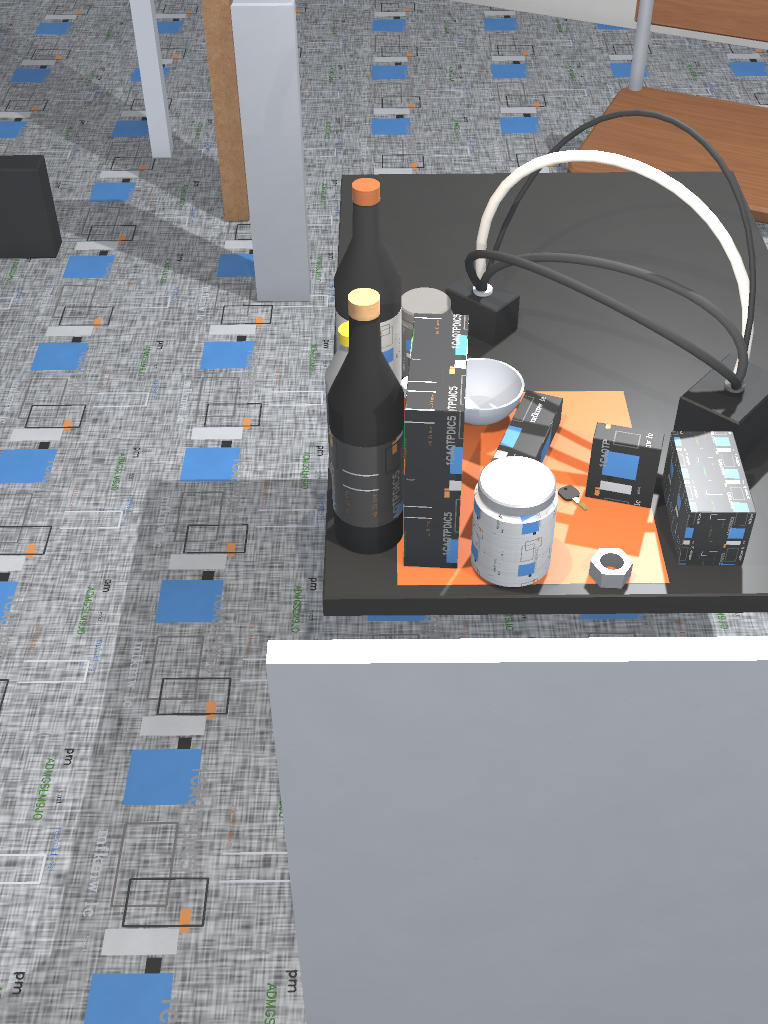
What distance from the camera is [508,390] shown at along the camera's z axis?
59.05 inches

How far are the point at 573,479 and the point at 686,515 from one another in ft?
0.562

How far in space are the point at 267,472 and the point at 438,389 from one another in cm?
122.1

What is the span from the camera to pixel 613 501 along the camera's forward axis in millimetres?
1378

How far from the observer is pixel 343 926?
1.009m

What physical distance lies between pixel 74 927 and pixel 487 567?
33.24 inches

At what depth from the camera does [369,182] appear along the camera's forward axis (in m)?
1.304

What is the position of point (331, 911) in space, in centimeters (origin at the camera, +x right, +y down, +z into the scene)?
(-4.2, 32.3, 99.2)

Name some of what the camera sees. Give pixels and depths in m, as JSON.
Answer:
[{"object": "key", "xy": [571, 495], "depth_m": 1.382}, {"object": "bottle", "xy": [366, 437], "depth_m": 1.210}]

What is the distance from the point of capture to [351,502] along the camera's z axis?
127.4 cm

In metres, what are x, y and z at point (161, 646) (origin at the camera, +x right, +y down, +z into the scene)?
(-0.372, 0.225, 2.051)

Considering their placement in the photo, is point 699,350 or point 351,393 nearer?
point 351,393

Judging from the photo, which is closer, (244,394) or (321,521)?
(321,521)

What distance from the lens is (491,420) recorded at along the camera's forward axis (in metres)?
1.450

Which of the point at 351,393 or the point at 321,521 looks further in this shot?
the point at 321,521

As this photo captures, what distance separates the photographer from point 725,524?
126.4 centimetres

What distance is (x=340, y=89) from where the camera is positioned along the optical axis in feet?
11.909

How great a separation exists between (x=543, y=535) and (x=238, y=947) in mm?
790
